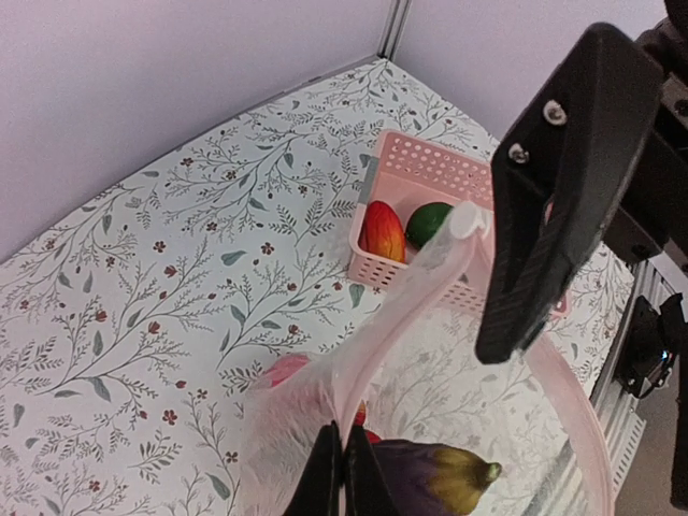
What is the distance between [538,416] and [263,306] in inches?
15.11

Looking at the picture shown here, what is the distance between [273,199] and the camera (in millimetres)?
497

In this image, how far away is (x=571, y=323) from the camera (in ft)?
1.588

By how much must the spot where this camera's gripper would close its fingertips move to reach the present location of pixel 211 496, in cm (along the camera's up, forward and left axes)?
(-20.1, 21.5, 13.5)

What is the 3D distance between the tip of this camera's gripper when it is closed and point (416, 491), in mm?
115

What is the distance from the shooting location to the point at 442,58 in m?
0.687

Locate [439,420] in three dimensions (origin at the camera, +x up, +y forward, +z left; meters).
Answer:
(-0.196, 0.388, -0.115)

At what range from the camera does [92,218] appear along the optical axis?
43.2 cm

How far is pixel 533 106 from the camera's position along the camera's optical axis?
0.093 meters

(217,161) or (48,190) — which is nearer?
(48,190)

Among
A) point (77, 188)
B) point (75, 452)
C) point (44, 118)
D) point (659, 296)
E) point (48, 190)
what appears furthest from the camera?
point (659, 296)

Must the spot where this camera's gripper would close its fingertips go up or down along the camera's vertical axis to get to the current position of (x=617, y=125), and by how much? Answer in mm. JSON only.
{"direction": "up", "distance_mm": 78}

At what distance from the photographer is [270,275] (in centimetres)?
44.2

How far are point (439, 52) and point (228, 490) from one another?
83.6cm

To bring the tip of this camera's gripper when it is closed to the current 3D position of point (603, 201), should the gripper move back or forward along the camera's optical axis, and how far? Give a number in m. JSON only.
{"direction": "back", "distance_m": 0.034}

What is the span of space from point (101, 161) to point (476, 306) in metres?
0.545

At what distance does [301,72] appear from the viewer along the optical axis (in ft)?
2.065

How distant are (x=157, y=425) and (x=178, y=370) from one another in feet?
0.222

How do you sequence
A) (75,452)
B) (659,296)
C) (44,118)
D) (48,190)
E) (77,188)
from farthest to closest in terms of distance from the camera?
(659,296) → (77,188) → (48,190) → (44,118) → (75,452)

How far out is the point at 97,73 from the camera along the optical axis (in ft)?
1.106

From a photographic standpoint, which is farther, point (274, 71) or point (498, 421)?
point (274, 71)

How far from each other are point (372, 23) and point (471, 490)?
78.9cm

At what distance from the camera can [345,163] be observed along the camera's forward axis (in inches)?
21.67

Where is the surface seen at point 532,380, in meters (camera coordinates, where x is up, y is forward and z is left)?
(-0.172, 0.431, -0.260)

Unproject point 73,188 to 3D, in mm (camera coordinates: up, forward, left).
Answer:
(91, 418, 377)

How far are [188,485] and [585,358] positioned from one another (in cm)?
55.9

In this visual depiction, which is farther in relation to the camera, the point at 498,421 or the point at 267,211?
the point at 267,211
